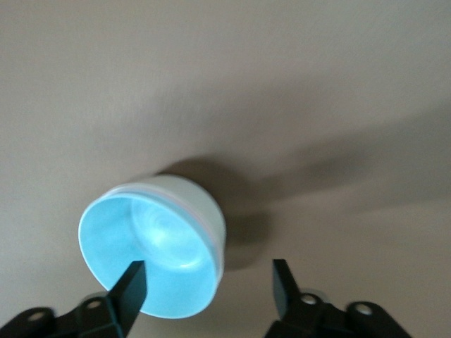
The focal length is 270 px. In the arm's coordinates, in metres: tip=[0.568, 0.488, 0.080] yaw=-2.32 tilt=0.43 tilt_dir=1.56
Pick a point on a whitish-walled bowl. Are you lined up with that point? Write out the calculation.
Whitish-walled bowl: at (208, 211)
Spot straight below the gripper: (220, 248)
Error right in the picture ≈ -0.018 m
Error up in the picture ≈ 0.011 m
Picture right, in the arm's axes = (cos(yaw), sin(yaw)) = (cos(-2.32), sin(-2.32)) = (-0.681, -0.732)
Picture up, in the arm's axes = (-sin(yaw), cos(yaw)) = (0.732, -0.681)
Move = error right × picture right + error up × picture up = -0.018 × (-0.681, -0.732) + 0.011 × (0.732, -0.681) = (0.020, 0.006) m
New position = tip + move = (0.568, 0.488) + (0.020, 0.006) = (0.588, 0.494) m
Length of the move = √(0.020² + 0.006²) = 0.021 m
Lined up (within 0.02 m)? 0.021 ≥ 0.02, so no
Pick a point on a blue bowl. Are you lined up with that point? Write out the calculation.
Blue bowl: at (151, 257)
Spot straight below the gripper: (220, 248)
Error right in the picture ≈ -0.075 m
Error up in the picture ≈ -0.046 m
Picture right, in the arm's axes = (cos(yaw), sin(yaw)) = (cos(-2.32), sin(-2.32)) = (-0.681, -0.732)
Picture up, in the arm's axes = (-sin(yaw), cos(yaw)) = (0.732, -0.681)
Move = error right × picture right + error up × picture up = -0.075 × (-0.681, -0.732) + (-0.046) × (0.732, -0.681) = (0.017, 0.086) m
New position = tip + move = (0.568, 0.488) + (0.017, 0.086) = (0.585, 0.574) m
Length of the move = √(0.017² + 0.086²) = 0.088 m
Lined up (within 0.02 m)? 0.088 ≥ 0.02, so no
